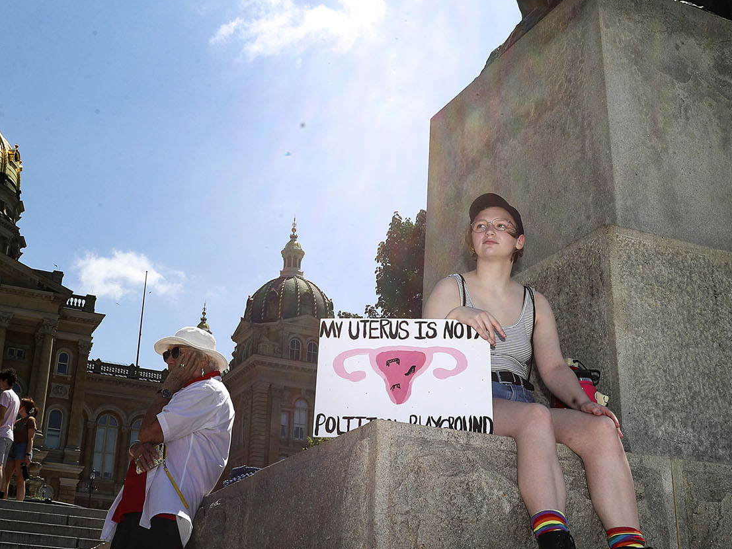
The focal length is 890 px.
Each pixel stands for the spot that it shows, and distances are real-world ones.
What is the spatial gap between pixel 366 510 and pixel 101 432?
185ft

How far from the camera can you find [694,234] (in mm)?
3406

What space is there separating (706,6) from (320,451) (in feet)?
10.2

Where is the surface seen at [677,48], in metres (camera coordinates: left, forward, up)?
(-1.25, 3.68, 0.91)

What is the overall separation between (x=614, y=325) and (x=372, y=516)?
1.24m

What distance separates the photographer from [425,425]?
2413 millimetres

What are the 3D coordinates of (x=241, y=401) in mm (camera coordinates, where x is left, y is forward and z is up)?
(8912, 63096, -9105)

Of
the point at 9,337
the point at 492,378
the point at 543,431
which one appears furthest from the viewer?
the point at 9,337

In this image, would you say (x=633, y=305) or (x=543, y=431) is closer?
(x=543, y=431)

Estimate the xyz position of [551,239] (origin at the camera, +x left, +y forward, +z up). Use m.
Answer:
(-0.73, 3.58, 0.14)

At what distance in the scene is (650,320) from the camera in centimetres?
312

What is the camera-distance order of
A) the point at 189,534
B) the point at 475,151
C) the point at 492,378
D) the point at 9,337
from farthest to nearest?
the point at 9,337 > the point at 475,151 > the point at 189,534 > the point at 492,378

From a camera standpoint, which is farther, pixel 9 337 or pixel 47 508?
pixel 9 337

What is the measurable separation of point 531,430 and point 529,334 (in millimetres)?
603

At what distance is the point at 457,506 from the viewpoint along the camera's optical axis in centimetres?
234

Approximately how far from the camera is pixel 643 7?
367 centimetres

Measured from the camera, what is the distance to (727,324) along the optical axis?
329 cm

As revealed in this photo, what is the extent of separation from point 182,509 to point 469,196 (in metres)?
1.95

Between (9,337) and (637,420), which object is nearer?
(637,420)

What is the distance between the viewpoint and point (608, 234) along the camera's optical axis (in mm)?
3194

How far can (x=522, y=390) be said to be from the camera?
285cm

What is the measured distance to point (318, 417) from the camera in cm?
264

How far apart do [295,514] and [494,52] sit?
2701mm
